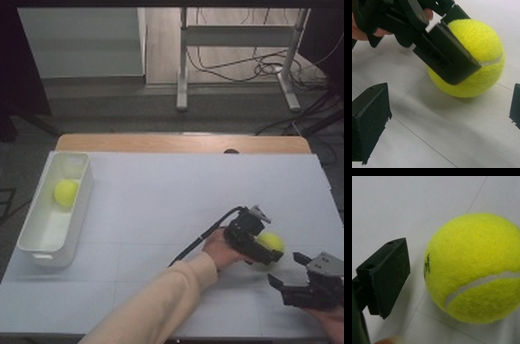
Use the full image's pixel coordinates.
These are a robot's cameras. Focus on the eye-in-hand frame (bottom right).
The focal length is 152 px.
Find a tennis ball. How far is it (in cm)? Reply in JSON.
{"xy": [479, 268], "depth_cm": 6.6}
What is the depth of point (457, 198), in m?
0.17
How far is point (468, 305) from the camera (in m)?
0.07
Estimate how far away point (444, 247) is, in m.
0.07
